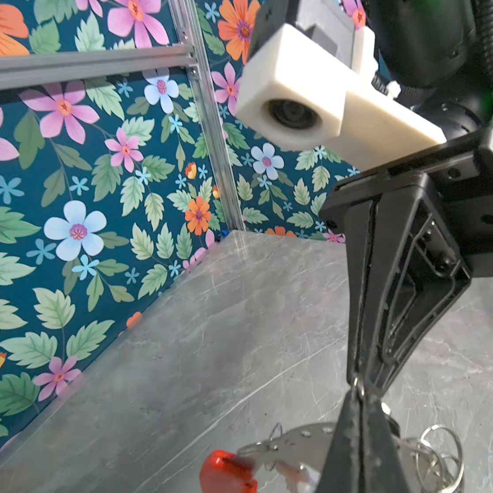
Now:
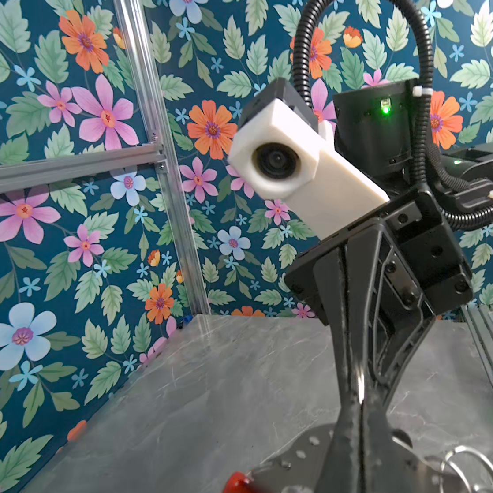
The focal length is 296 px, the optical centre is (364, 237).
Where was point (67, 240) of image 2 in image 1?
[108, 143]
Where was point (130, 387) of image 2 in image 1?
[176, 289]
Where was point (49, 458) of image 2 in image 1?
[113, 339]
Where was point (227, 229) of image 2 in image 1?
[260, 146]
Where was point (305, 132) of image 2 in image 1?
moved
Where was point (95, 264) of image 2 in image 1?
[136, 170]
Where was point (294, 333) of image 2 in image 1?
[325, 255]
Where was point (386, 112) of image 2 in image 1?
moved
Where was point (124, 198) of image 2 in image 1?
[158, 104]
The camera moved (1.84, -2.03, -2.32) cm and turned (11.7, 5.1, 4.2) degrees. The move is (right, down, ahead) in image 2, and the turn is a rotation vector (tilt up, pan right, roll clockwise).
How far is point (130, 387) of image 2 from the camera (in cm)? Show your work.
In image 1: (176, 289)
Lens distortion: small, but non-square pixels can throw off triangulation
Estimated depth ≈ 57.4 cm
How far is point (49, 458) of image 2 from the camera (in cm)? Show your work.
In image 1: (113, 339)
Lens distortion: small, but non-square pixels can throw off triangulation
Estimated depth ≈ 46.9 cm
